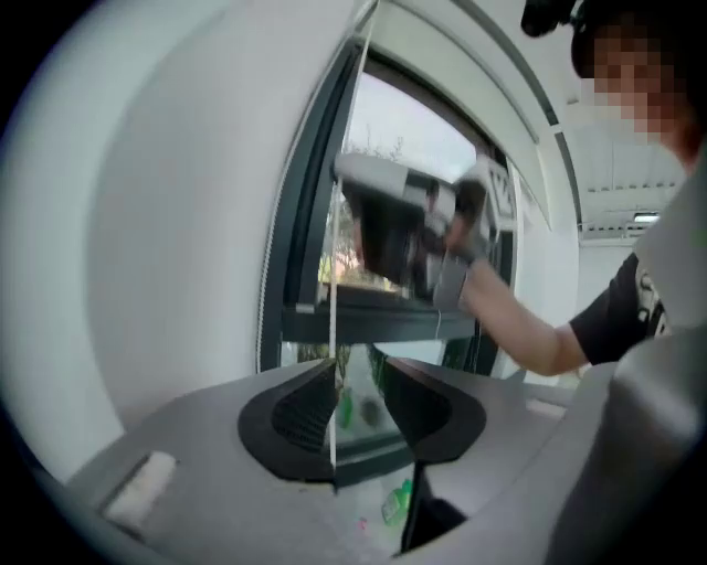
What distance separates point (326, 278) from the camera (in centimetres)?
30.4

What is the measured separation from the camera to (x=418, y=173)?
111mm

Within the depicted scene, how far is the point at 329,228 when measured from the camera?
0.297 meters

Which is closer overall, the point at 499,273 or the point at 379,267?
the point at 379,267

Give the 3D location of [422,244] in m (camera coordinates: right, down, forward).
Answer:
(0.064, -0.034, 0.149)

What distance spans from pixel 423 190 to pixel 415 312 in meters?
0.316

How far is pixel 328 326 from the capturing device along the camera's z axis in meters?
0.307

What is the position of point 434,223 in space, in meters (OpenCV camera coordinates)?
(0.068, -0.048, 0.129)

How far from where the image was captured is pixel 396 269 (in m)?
0.176

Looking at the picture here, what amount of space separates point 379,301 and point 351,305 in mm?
61

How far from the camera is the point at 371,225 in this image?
0.156 meters

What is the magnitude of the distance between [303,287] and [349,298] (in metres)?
0.090

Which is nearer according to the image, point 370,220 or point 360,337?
point 370,220

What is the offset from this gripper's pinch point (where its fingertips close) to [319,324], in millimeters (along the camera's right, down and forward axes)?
(-72, 30, 191)

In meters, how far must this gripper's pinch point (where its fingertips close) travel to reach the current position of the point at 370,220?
0.119

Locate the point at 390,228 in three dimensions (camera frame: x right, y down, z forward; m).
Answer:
(0.035, -0.051, 0.157)

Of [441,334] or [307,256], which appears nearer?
[307,256]

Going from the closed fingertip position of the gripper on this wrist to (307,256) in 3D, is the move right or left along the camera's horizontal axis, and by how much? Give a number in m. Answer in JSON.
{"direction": "left", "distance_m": 0.089}

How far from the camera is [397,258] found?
0.561 feet

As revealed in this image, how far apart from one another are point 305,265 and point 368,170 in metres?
0.204

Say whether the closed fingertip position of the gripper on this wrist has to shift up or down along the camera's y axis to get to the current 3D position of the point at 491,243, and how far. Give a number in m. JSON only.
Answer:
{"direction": "up", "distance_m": 0.087}

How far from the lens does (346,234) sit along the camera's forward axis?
0.317 meters

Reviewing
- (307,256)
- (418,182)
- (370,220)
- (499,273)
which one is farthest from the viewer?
(499,273)

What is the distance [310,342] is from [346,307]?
9.6 cm

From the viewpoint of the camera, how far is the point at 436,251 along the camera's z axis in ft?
0.471

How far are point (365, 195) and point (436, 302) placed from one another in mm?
110

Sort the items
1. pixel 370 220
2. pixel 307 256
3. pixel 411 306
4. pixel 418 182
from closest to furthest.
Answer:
pixel 418 182
pixel 370 220
pixel 307 256
pixel 411 306
